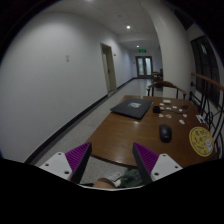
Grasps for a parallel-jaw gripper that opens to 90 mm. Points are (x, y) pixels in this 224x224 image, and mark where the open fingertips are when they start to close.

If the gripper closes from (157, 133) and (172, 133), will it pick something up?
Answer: Yes

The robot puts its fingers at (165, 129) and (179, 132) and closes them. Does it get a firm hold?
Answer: No

